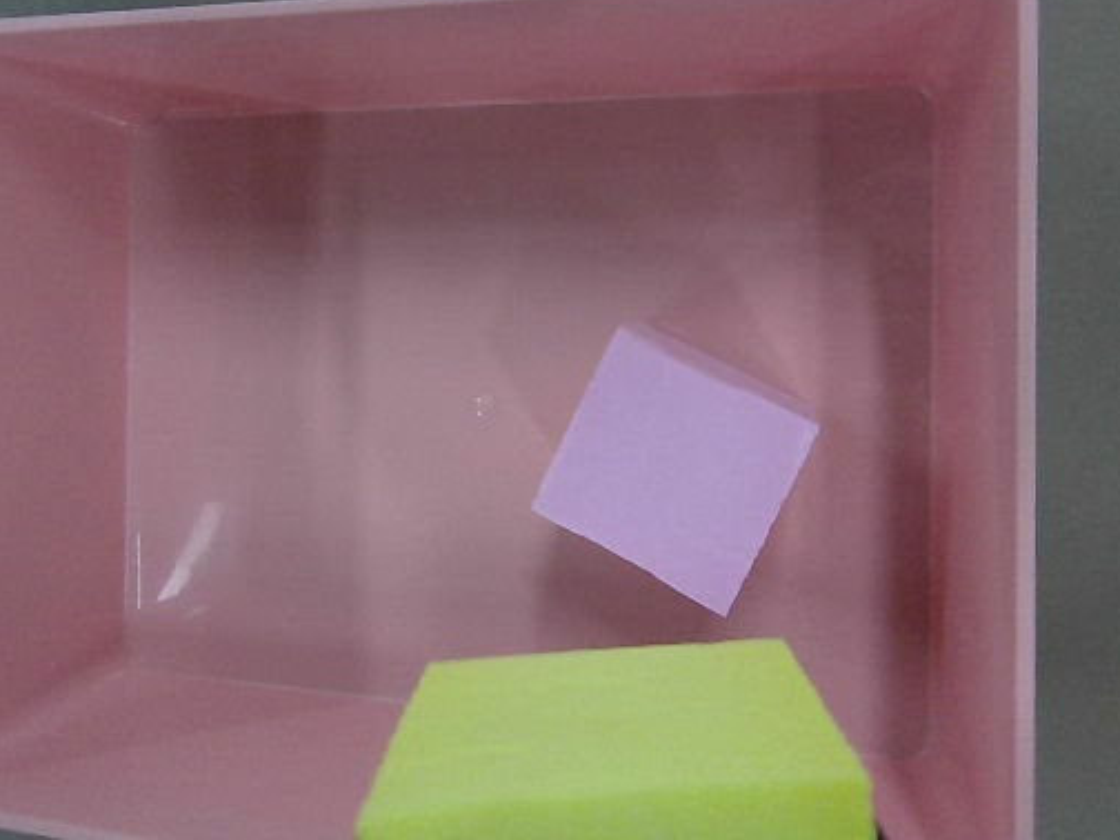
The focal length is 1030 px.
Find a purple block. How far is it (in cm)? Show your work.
Pixel: (676, 463)
Edge pixels: (576, 415), (774, 515)
Apparent span = √((774 - 576)² + (515 - 415)²) = 222 px
True span ≈ 6.3 cm
Distance from the camera = focal length × true span / apparent span = 1030 × 6.3 / 222 = 29.2 cm
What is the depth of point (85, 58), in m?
0.339
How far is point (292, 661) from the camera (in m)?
0.392
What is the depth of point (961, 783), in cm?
29.4
